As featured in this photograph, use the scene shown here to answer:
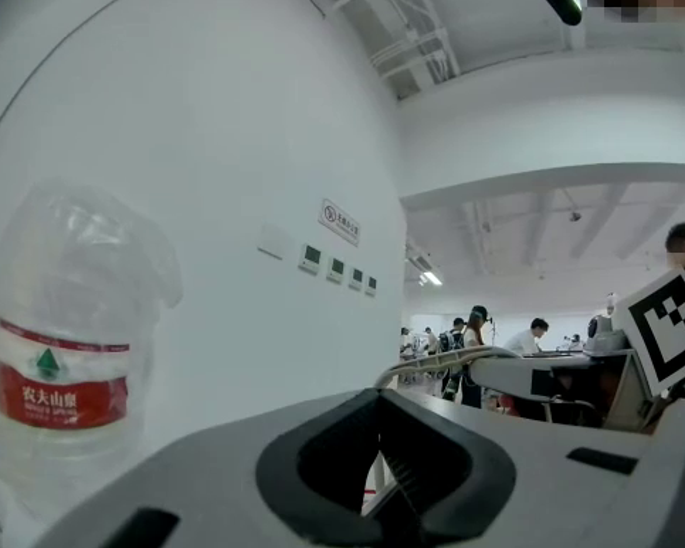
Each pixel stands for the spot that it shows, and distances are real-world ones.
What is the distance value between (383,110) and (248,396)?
6.256ft

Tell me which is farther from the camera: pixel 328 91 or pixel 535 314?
pixel 535 314

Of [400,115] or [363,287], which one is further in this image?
[400,115]

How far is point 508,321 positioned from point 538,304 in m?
1.166

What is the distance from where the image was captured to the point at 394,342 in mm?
1211

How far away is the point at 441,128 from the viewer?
138.5 centimetres

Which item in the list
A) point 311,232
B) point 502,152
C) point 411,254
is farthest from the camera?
point 411,254

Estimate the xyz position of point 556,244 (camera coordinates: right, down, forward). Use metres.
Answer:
(3.993, -0.618, 2.855)

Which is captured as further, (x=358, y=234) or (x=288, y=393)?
(x=358, y=234)

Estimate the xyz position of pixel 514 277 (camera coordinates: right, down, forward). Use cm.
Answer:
(396.2, 4.4, 403.2)

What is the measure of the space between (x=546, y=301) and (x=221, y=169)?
21.252ft

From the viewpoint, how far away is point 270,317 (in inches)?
24.56

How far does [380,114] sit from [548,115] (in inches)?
46.76

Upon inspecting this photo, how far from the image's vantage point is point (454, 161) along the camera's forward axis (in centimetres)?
124.8

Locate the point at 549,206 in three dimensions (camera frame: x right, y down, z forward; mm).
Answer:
(3007, -1064, 2237)

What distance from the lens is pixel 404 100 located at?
175.4 cm

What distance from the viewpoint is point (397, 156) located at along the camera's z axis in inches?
59.42

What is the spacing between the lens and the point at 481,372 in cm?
14.8

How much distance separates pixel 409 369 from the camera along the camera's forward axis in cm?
19.1

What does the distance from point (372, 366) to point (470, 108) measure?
1.977 metres

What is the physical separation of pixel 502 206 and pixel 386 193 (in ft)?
8.893

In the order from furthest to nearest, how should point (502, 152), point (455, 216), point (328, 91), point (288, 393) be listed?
point (455, 216)
point (502, 152)
point (328, 91)
point (288, 393)

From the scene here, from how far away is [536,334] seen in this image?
6.973ft
